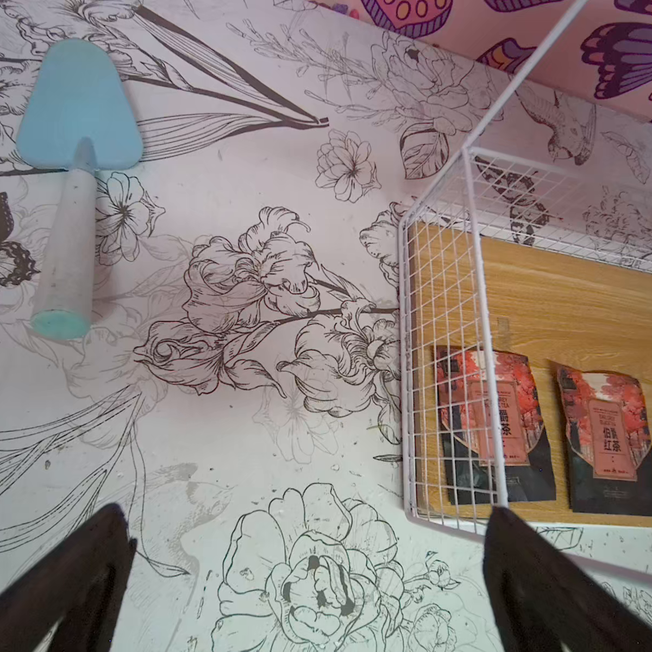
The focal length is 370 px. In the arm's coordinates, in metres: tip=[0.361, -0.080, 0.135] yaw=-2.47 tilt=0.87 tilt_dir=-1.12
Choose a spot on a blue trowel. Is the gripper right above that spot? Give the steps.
Blue trowel: at (74, 158)
Going straight down, the gripper lands at: (255, 496)
Offset right in the image ≈ -0.125 m
Offset up in the image ≈ 0.186 m
Image right, in the arm's axes = (cos(yaw), sin(yaw)) = (cos(-2.47), sin(-2.47)) = (-0.783, -0.622)
Image up, in the arm's axes = (-sin(yaw), cos(yaw)) = (0.622, -0.783)
Move = offset right × image right + offset up × image up = -0.125 × (-0.783, -0.622) + 0.186 × (0.622, -0.783) = (0.214, -0.068) m
Target = tip + move = (0.361, -0.080) + (0.214, -0.068) = (0.575, -0.148) m
Length of the move = √(0.214² + (-0.068)²) = 0.225 m
Lined up (within 0.02 m)? 0.225 ≥ 0.02, so no
